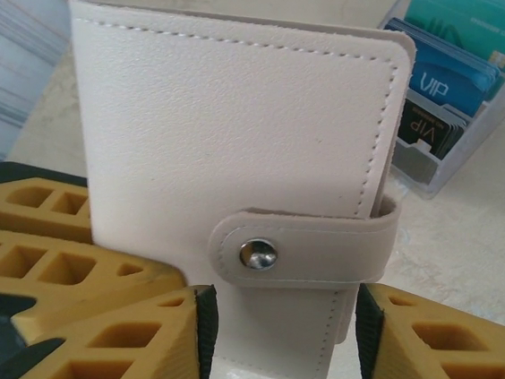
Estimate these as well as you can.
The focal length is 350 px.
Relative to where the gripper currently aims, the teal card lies 13 centimetres right and 5 centimetres up.
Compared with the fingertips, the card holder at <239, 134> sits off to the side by 1 centimetre left.
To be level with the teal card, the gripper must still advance 18 centimetres.
